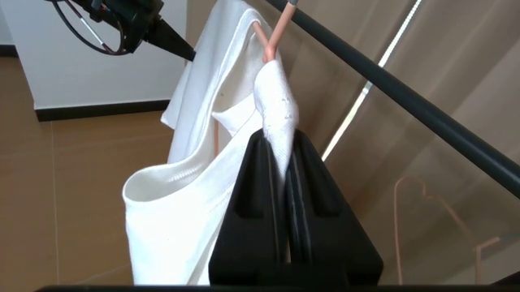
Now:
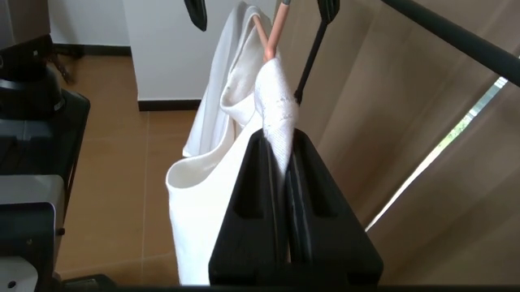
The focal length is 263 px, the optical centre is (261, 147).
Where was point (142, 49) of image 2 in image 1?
[32, 49]
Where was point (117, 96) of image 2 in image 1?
[4, 105]
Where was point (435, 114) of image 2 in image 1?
[331, 108]
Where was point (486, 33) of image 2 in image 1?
[359, 39]
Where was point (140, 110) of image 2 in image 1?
[39, 120]
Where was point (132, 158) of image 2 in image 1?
[32, 177]
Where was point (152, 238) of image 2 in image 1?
[67, 264]
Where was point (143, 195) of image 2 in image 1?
[51, 217]
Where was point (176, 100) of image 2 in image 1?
[84, 107]
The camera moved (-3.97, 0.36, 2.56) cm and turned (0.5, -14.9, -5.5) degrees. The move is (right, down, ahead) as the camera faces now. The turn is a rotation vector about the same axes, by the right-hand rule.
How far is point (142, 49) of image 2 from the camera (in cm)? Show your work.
In image 1: (32, 49)
Lens distortion: too large to triangulate
Depth ≈ 155.4 cm
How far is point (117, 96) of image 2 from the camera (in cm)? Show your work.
In image 1: (4, 105)
Lens distortion: too large to triangulate
Depth ≈ 193.1 cm
